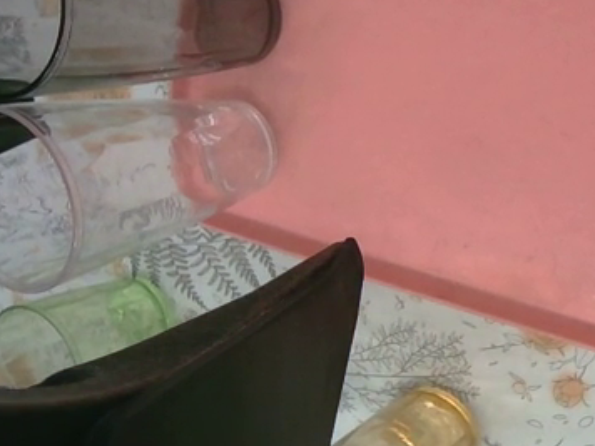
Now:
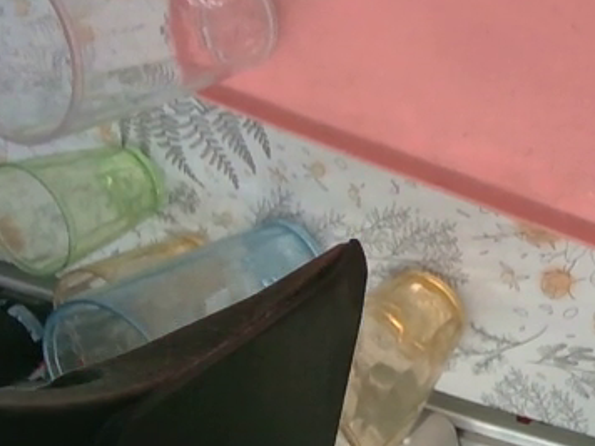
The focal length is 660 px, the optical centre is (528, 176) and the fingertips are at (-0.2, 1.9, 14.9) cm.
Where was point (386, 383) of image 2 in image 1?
out of view
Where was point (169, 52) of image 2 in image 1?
[173, 188]
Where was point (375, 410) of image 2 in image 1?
out of view
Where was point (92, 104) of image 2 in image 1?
[99, 244]
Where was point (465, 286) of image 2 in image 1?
[476, 400]
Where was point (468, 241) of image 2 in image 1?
[476, 353]
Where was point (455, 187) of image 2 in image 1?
[459, 300]
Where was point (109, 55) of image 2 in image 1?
[114, 196]
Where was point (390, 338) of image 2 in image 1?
out of view
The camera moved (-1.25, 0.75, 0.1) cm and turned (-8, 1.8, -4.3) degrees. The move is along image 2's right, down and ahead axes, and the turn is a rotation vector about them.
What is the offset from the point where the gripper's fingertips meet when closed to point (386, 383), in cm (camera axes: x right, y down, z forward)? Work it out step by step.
Same point in image 1: out of view, so can't triangulate
Estimated depth: about 31.4 cm
Right of the camera = (x - centre x) * depth / focal length = (386 - 528) * 31.4 / 660 = -6.8 cm
Down from the camera = (y - centre y) * depth / focal length = (383 - 176) * 31.4 / 660 = 9.8 cm
From the fingertips = (right, down, depth) - fingertips = (-6.8, 9.8, 31.4) - (-0.2, 1.9, 14.9) = (-6.6, 7.9, 16.5) cm
If I closed now, would that point be between the fingertips? no
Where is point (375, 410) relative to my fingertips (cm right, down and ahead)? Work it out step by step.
Same point in image 1: out of view, so can't triangulate
Estimated depth: about 30.0 cm
Right of the camera = (x - centre x) * depth / focal length = (375 - 528) * 30.0 / 660 = -7.0 cm
Down from the camera = (y - centre y) * depth / focal length = (410 - 176) * 30.0 / 660 = 10.6 cm
From the fingertips = (right, down, depth) - fingertips = (-7.0, 10.6, 30.0) - (-0.2, 1.9, 14.9) = (-6.8, 8.7, 15.1) cm
If I closed now, would that point be between the fingertips? no
